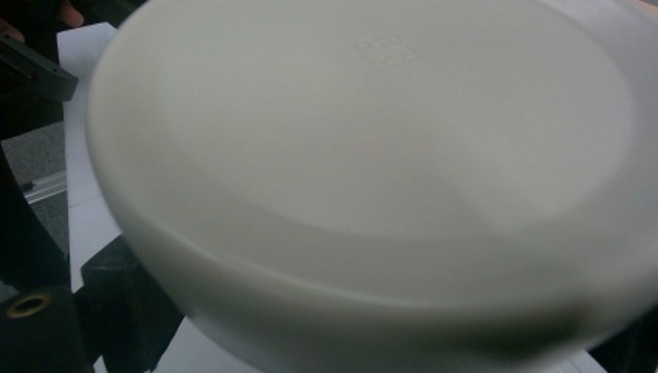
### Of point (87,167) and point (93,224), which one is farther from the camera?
Point (87,167)

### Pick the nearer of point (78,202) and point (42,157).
Point (78,202)

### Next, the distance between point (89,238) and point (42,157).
146.8 cm

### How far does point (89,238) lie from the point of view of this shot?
20.2 cm

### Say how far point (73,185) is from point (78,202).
1.8 cm

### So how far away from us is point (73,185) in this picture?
22.8 cm

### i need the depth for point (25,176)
123.8 cm

